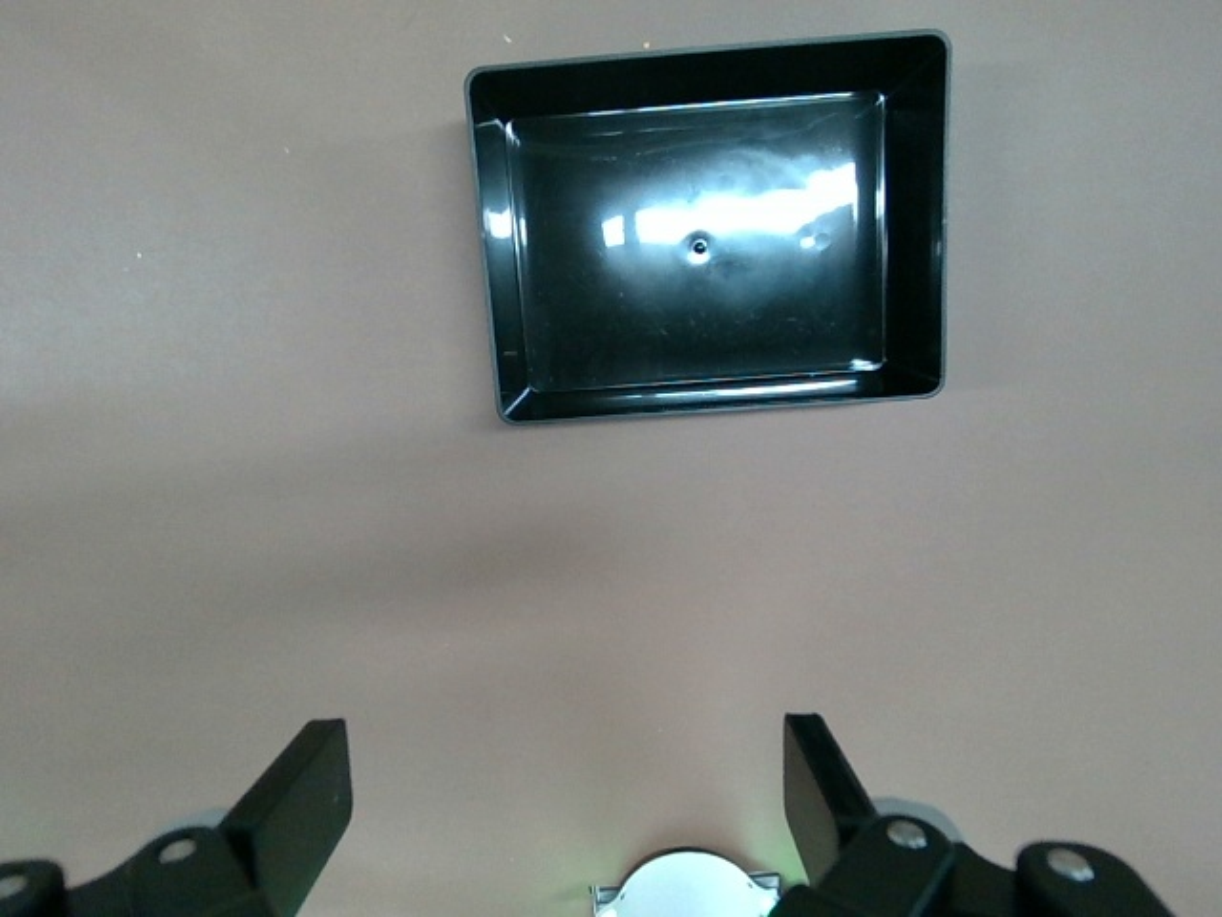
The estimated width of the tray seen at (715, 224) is 34.3 centimeters.
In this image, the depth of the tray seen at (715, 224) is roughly 60.0 centimeters.
